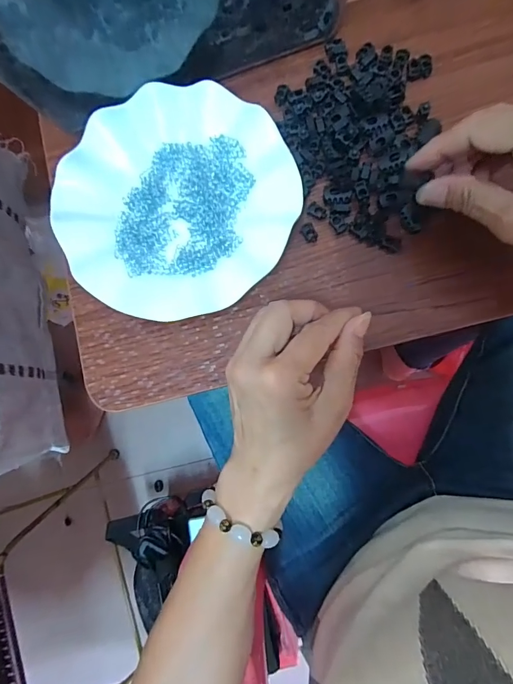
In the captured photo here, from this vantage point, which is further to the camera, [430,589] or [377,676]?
[430,589]

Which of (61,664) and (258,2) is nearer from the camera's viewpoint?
(258,2)

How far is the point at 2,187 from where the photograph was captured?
1.484ft

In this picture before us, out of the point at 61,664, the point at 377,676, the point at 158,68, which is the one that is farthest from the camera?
the point at 61,664

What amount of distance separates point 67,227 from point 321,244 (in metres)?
0.197

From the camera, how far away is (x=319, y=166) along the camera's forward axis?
1.003 feet

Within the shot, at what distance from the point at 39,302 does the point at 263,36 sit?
0.370 meters

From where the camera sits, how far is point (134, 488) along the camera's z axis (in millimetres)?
790

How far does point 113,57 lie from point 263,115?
0.372 ft

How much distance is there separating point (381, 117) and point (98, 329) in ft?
0.906

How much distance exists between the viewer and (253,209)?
0.995ft

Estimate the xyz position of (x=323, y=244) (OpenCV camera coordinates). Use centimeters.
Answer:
(5.3, -7.7, 30.7)

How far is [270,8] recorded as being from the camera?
0.315m

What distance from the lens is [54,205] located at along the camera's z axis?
0.996 ft

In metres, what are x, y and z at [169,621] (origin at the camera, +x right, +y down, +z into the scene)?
(-0.060, 0.191, 0.267)

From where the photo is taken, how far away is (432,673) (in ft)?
0.666

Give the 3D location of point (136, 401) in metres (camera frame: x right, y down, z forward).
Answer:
(-0.093, 0.046, 0.303)

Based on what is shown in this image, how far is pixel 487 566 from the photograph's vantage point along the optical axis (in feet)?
0.935

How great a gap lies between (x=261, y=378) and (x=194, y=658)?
7.72 inches

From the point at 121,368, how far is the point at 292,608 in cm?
30.2

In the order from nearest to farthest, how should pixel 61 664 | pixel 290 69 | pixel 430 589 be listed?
pixel 430 589 < pixel 290 69 < pixel 61 664

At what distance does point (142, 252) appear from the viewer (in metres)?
0.307
